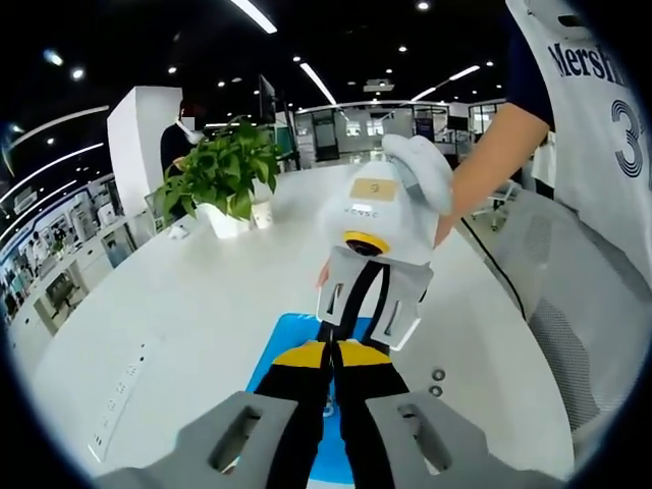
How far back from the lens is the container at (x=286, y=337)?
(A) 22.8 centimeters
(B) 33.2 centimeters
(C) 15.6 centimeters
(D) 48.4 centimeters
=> (A)
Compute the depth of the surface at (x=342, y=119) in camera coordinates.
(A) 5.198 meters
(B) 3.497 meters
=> (A)
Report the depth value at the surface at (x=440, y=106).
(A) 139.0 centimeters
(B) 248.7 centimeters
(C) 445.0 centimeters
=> (C)
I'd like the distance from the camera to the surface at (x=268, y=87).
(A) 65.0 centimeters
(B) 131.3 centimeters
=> (B)
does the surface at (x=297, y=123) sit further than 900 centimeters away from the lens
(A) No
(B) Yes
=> (A)
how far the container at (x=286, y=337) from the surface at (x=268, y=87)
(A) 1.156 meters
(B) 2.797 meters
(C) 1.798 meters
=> (C)
